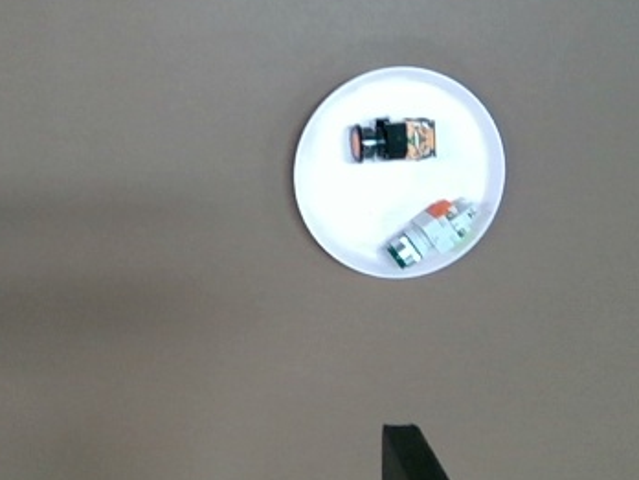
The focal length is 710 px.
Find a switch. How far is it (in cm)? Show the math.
Location: (393, 140)
Opposite edges: (351, 141), (434, 136)
Apparent span = √((434 − 351)² + (141 − 136)²) = 83 px
True span ≈ 7.0 cm
Distance = focal length × true span / apparent span = 710 × 7.0 / 83 = 59.9 cm
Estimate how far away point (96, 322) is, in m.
0.65
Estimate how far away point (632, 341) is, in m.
0.66
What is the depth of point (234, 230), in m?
0.64
